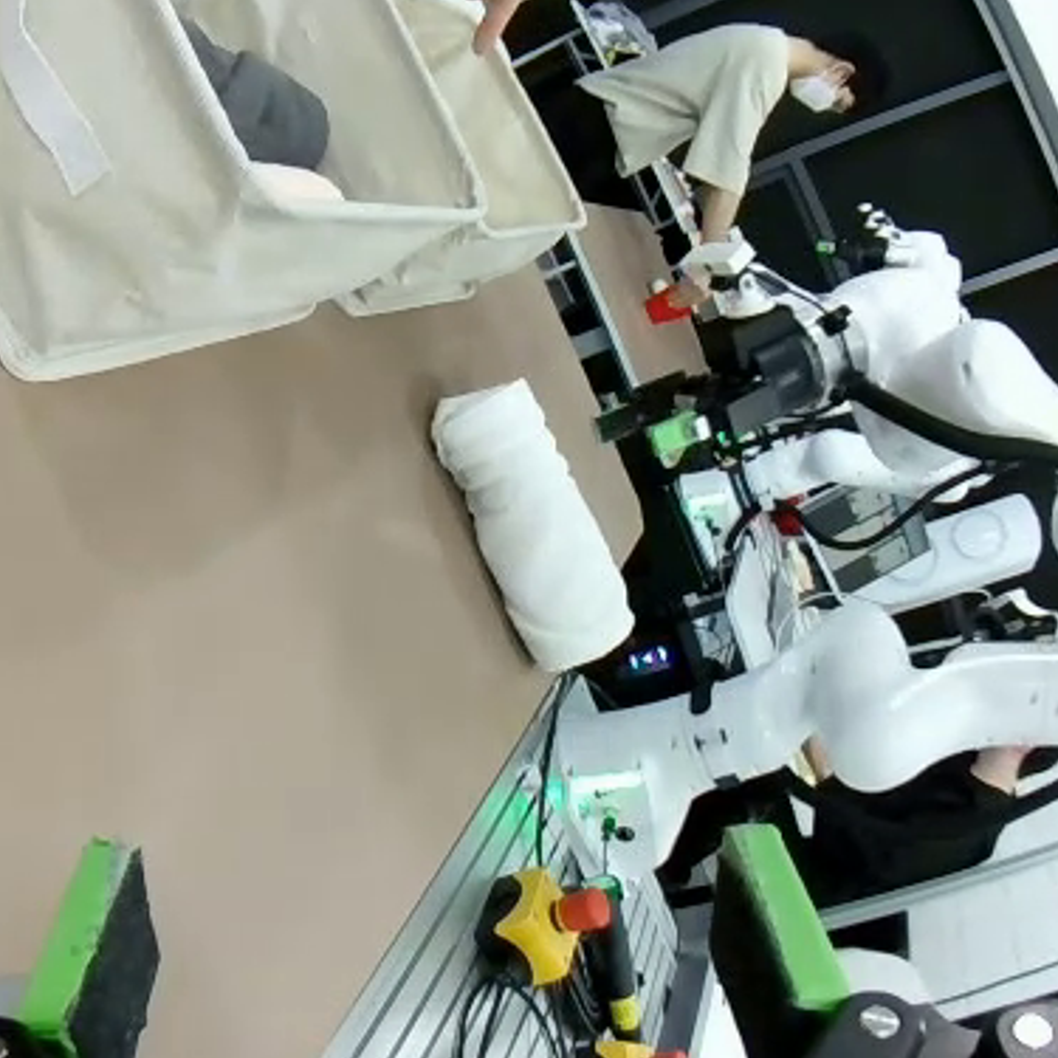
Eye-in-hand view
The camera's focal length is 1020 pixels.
Prompt: Which side edge, right or left, could the dark grey towel near (280, 122) reach only after the longer sideways trip?
Response: Right.

Prompt: If this photo were printed across a two-page spread, which page would the dark grey towel near (280, 122) be on, left or right?
Response: Left.

